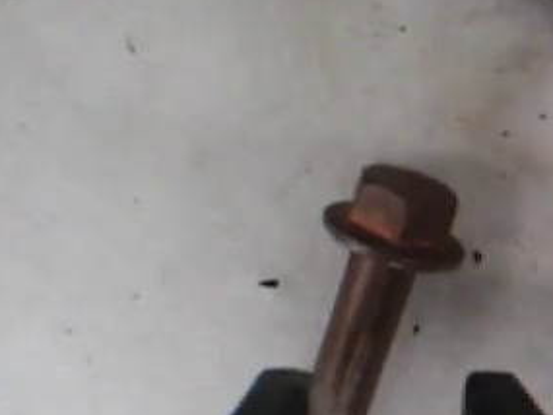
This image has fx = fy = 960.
### Please tell me the depth of point (373,150) as seen from the camera. [mm] Tell me briefly.
The camera is 138 mm from point (373,150).

### Please tell me the depth of the rust-brown bolt at (361,322) as seen from the camera. [mm] Tell me briefly.
The camera is 133 mm from the rust-brown bolt at (361,322).

### Please tell me the depth of point (235,274) as seen from the camera. [mm] Tell me briefly.
The camera is 147 mm from point (235,274).

### Please tell me the depth of point (169,39) as seen from the camera. [mm] Tell me briefly.
The camera is 143 mm from point (169,39).

### Please tell me the depth of point (103,241) as seen from the camera. [mm] Tell me briefly.
The camera is 152 mm from point (103,241).

